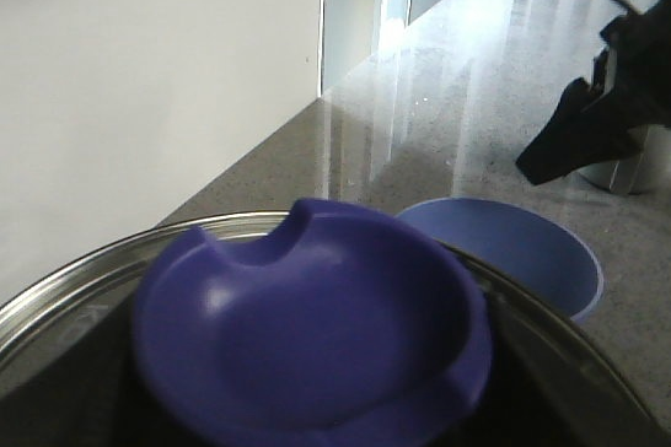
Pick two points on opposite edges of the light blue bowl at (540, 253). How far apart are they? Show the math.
Real size ≈ 13.8 cm
Opposite edges: (441, 199), (601, 292)
Size in the image = √((601 - 441)² + (292 - 199)²) = 185 px
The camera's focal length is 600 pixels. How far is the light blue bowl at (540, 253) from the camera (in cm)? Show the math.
Distance = focal length · real size / size in the image = 600 · 13.8 / 185 = 44.8 cm
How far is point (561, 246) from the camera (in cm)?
44.9
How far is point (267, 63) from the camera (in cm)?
68.0
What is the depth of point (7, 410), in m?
0.06
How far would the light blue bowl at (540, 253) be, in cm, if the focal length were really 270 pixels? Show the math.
Distance = focal length · real size / size in the image = 270 · 13.8 / 185 = 20.1 cm
